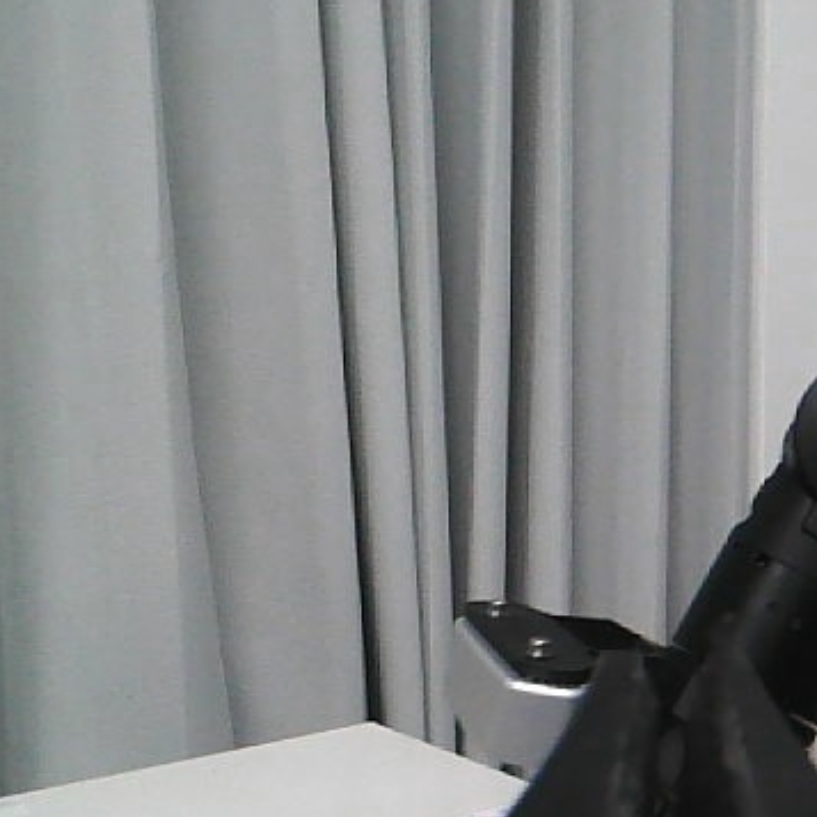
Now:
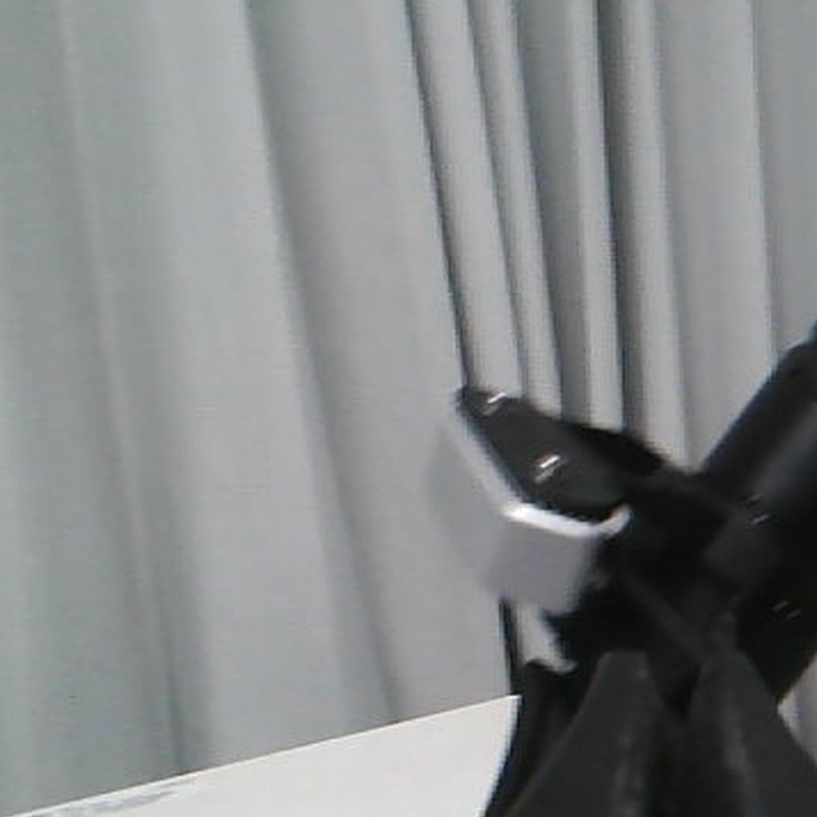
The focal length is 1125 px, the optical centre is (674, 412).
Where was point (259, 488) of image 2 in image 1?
[115, 483]
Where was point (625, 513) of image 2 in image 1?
moved
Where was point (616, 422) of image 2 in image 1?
[499, 437]
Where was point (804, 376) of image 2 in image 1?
moved
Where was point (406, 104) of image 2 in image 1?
[305, 99]
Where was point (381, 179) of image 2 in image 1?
[272, 173]
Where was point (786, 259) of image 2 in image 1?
[682, 288]
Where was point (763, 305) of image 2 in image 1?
[656, 331]
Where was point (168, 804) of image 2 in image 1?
out of view
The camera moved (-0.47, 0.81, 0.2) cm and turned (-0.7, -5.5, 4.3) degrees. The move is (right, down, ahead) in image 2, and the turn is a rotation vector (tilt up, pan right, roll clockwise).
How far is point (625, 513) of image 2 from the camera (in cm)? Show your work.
Match in image 1: it moved, so can't triangulate
Depth ≈ 26.3 cm
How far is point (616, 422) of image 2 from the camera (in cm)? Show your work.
Match in image 1: (499, 437)
Lens distortion: small
Corrected for the turn = (499, 437) rotated by (0.7, 5.5, -4.3) degrees = (610, 432)
Shift in y = 432 - 422 = 10 px
Pixels from centre = 432 - 412 = 20 px
Depth = (focal length · move down - pixels from centre · move ahead) / shift = (1125 · 0.81 - 20 · 0.2) / 10 = (911.25 - 4) / 10 = 907.25 / 10 = 90.7 cm
